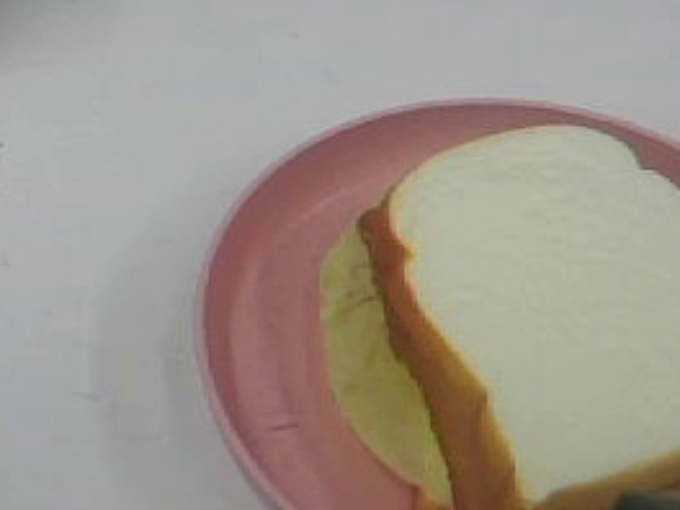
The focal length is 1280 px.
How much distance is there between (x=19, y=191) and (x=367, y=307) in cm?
15.3

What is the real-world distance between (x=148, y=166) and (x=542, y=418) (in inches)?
8.12

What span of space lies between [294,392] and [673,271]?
0.125m

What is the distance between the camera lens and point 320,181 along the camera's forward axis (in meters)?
0.475

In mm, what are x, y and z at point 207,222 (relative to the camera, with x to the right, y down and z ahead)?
(-50, -12, 486)

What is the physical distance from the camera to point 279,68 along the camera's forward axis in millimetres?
547

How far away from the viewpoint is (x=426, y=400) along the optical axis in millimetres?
397

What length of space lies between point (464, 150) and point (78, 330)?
148 mm

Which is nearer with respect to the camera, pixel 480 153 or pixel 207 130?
pixel 480 153

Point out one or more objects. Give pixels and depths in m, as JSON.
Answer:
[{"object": "sandwich", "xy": [601, 307], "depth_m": 0.397}, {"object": "round pink plate", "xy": [256, 336], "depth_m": 0.441}]

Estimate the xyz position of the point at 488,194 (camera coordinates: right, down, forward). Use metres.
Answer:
(0.048, -0.020, 0.427)

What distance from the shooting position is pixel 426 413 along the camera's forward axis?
1.302 feet

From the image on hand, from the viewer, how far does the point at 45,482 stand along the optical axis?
40.6 centimetres

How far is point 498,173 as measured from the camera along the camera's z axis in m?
0.435

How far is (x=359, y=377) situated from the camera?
415 mm

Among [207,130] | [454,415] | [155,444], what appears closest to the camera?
[454,415]

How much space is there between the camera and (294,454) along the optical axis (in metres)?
0.412

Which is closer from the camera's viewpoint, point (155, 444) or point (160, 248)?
point (155, 444)
